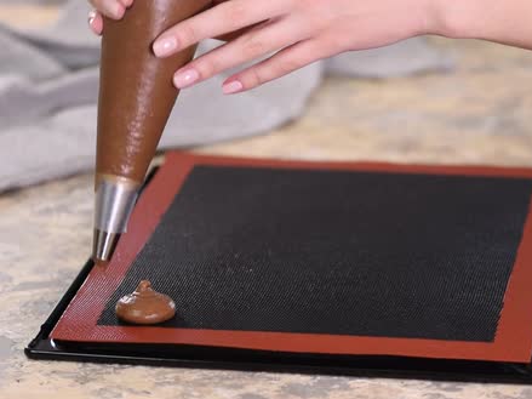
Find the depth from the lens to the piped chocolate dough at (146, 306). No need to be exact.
~48 in
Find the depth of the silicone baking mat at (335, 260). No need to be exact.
~52 in
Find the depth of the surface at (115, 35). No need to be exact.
~46 in
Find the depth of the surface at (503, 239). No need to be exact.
~53 in
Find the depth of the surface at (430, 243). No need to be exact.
~53 in
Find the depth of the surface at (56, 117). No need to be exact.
~63 in
